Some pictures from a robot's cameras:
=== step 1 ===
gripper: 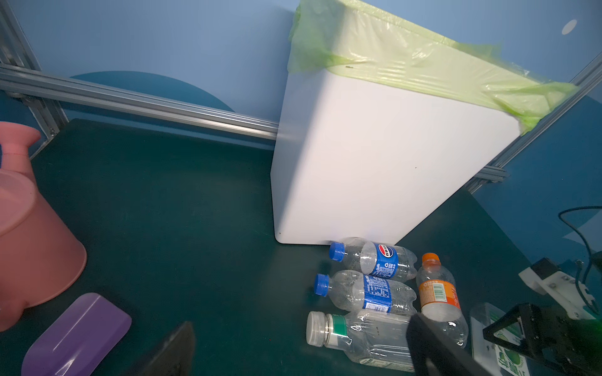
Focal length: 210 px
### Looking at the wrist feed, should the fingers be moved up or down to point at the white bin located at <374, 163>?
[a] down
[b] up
b

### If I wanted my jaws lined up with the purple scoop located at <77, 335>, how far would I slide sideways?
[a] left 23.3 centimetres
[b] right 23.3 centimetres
a

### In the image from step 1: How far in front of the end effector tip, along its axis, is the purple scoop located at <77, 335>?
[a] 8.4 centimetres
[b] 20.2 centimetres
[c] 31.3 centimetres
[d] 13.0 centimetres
a

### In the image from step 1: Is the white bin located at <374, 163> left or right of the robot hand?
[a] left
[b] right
b

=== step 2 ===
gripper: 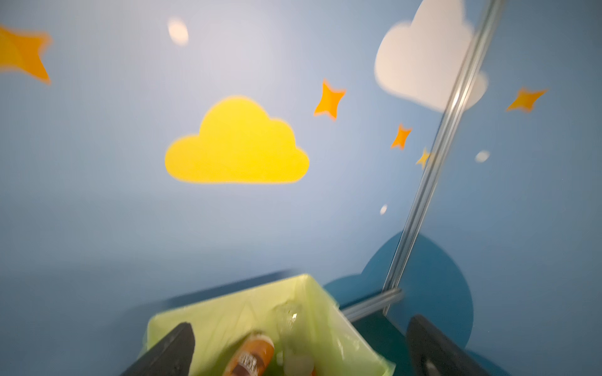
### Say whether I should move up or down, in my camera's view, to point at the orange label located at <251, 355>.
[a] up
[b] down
b

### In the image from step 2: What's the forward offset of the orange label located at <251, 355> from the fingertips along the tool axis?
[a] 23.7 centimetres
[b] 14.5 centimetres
b

